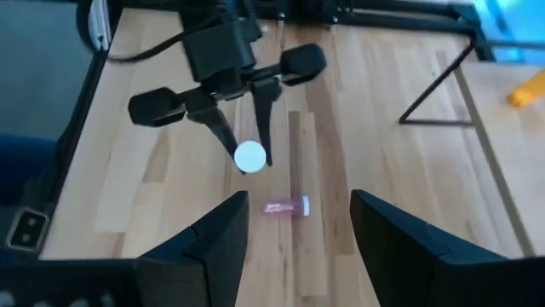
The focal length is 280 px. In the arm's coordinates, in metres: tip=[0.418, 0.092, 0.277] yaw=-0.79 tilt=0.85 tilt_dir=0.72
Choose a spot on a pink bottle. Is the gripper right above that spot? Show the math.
Pink bottle: at (278, 207)
Spot straight below the gripper: (268, 269)
Gap right in the image ≈ 0.012 m
Gap up in the image ≈ 0.080 m
Image right, in the arm's axes = (cos(yaw), sin(yaw)) = (cos(-0.79), sin(-0.79)) = (0.704, -0.710)
Image up, in the arm's axes = (-sin(yaw), cos(yaw)) = (0.710, 0.704)
Move = gap right × image right + gap up × image up = 0.012 × (0.704, -0.710) + 0.080 × (0.710, 0.704) = (0.065, 0.048) m
New position = tip + move = (0.418, 0.092) + (0.065, 0.048) = (0.483, 0.140) m
Distance to move = √(0.065² + 0.048²) = 0.081 m
Lined up (within 0.02 m)? 0.081 ≥ 0.02, so no
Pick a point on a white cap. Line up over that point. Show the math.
White cap: at (250, 157)
Spot straight below the gripper: (268, 269)
Gap right in the image ≈ -0.026 m
Gap up in the image ≈ 0.064 m
Image right, in the arm's axes = (cos(yaw), sin(yaw)) = (cos(-0.79), sin(-0.79)) = (0.704, -0.710)
Image up, in the arm's axes = (-sin(yaw), cos(yaw)) = (0.710, 0.704)
Move = gap right × image right + gap up × image up = -0.026 × (0.704, -0.710) + 0.064 × (0.710, 0.704) = (0.027, 0.064) m
New position = tip + move = (0.418, 0.092) + (0.027, 0.064) = (0.445, 0.156) m
Distance to move = √(0.027² + 0.064²) = 0.069 m
Lined up to begin with (within 0.02 m)? 0.069 ≥ 0.02, so no
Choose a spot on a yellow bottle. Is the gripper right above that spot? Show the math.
Yellow bottle: at (529, 93)
Spot straight below the gripper: (268, 269)
Gap right in the image ≈ 0.288 m
Gap up in the image ≈ 0.176 m
Image right, in the arm's axes = (cos(yaw), sin(yaw)) = (cos(-0.79), sin(-0.79)) = (0.704, -0.710)
Image up, in the arm's axes = (-sin(yaw), cos(yaw)) = (0.710, 0.704)
Move = gap right × image right + gap up × image up = 0.288 × (0.704, -0.710) + 0.176 × (0.710, 0.704) = (0.328, -0.081) m
New position = tip + move = (0.418, 0.092) + (0.328, -0.081) = (0.746, 0.011) m
Distance to move = √(0.328² + (-0.081)²) = 0.338 m
Lined up (within 0.02 m)? 0.338 ≥ 0.02, so no
